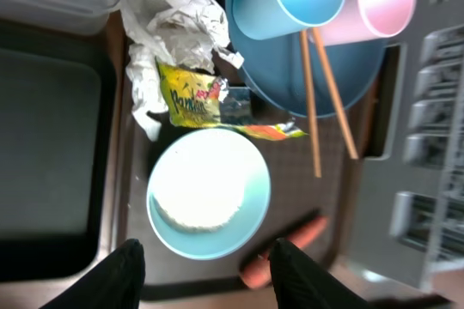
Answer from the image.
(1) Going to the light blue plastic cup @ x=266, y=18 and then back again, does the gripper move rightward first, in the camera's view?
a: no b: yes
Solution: b: yes
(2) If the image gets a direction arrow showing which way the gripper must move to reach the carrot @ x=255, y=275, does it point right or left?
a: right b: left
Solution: a: right
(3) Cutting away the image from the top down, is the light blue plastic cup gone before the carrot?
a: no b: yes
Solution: b: yes
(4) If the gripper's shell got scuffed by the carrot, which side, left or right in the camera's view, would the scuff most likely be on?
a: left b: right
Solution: b: right
